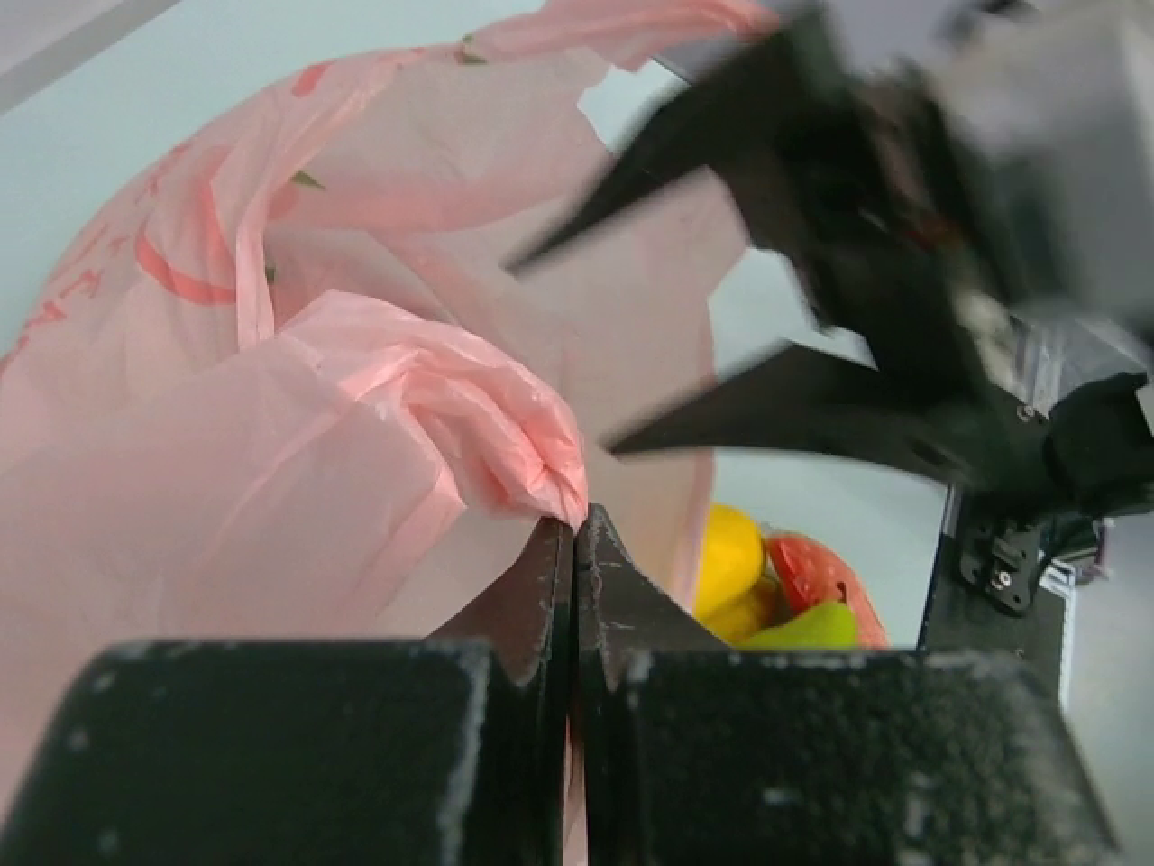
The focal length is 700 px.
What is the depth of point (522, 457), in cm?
13.2
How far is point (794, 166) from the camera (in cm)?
19.0
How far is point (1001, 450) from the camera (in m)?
0.171
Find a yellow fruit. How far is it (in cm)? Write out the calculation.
Location: (734, 551)
Endpoints: (725, 605), (740, 511)
Size in pixels = √((740 − 725)² + (605 − 511)²) = 95 px
Real size ≈ 5.3 cm
Distance = focal length × real size ÷ size in pixels = 700 × 5.3 ÷ 95 = 39.1 cm
